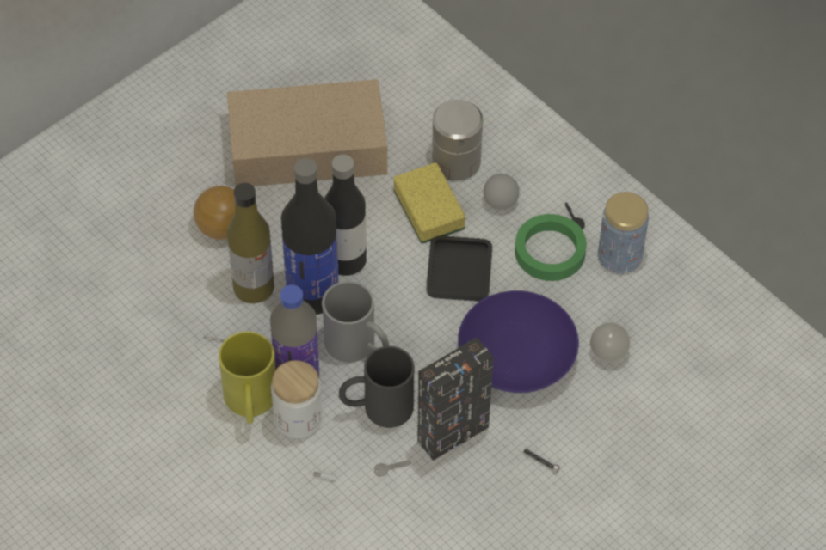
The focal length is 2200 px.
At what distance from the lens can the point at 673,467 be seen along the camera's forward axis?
9.895 feet

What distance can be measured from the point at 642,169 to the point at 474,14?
0.497 metres

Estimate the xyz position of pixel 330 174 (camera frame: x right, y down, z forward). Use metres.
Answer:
(-0.122, -0.151, 3.279)

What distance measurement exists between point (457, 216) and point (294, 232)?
0.312 metres

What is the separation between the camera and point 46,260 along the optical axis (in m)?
3.205

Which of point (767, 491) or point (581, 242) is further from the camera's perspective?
point (581, 242)

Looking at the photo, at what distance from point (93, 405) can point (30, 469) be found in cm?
12.9

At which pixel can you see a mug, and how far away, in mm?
(350,322), 3028 mm

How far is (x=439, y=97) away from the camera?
133.13 inches

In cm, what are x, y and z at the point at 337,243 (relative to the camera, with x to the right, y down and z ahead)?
(-10.7, -4.5, 312.8)

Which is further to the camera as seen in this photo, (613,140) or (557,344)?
(613,140)

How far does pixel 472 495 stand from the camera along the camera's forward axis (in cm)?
299.0

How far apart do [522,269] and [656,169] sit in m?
1.027

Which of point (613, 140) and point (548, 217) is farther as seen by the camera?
point (613, 140)

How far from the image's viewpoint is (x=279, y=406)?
9.774 feet

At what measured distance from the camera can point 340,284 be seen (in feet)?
10.060

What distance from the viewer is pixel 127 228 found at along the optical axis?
127.52 inches

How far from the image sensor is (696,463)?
3.020m
